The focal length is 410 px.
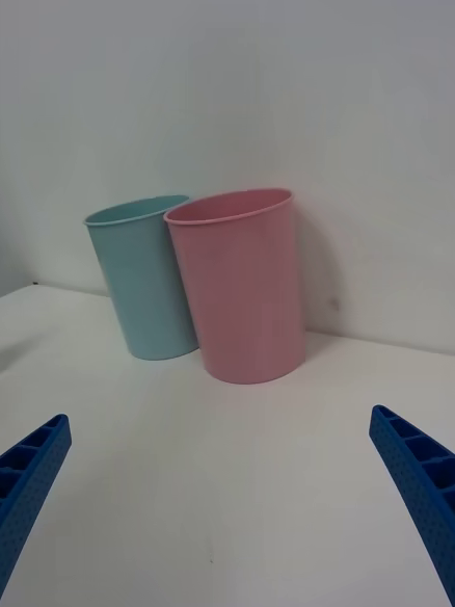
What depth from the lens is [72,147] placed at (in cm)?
77.4

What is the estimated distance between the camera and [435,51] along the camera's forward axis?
1.325 ft

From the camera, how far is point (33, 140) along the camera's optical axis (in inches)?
33.02

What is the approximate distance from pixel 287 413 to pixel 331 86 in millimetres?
380

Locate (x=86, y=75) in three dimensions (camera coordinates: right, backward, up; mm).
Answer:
(-237, -678, 384)

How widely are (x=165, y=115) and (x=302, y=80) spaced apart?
0.228 meters

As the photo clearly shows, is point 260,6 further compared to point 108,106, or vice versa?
point 108,106

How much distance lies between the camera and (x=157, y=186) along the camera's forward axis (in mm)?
690

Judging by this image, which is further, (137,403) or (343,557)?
(137,403)

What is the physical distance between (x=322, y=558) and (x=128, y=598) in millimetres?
152

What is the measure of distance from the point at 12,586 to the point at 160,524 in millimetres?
128

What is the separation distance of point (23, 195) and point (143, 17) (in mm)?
548

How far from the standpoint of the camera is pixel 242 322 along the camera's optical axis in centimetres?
49.9

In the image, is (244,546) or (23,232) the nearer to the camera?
(244,546)

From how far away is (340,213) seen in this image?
1.735 ft

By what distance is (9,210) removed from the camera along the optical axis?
3.301ft

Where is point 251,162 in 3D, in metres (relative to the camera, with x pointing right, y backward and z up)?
(0.034, -0.569, 0.195)

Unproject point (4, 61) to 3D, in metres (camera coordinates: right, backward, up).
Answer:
(-0.435, -0.781, 0.472)

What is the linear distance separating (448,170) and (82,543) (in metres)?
0.518

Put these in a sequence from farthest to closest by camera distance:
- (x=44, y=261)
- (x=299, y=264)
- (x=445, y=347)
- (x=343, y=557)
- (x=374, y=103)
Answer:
1. (x=44, y=261)
2. (x=299, y=264)
3. (x=445, y=347)
4. (x=374, y=103)
5. (x=343, y=557)

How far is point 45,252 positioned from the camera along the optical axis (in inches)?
39.11

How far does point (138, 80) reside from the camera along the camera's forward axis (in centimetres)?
62.0

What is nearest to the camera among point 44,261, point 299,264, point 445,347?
point 445,347
